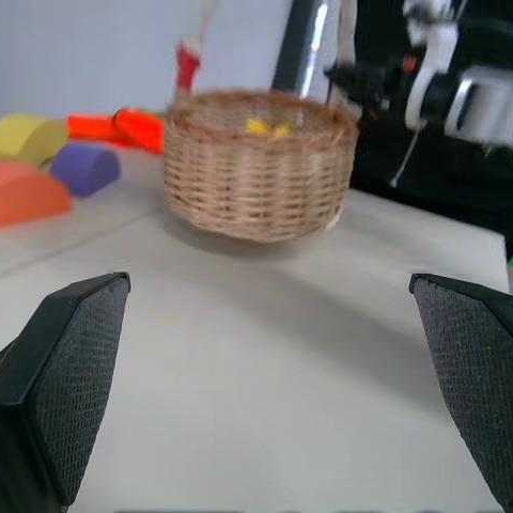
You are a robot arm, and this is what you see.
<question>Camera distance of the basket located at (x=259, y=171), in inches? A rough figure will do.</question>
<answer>14</answer>
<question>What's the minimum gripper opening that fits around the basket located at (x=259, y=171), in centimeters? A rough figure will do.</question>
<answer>18</answer>
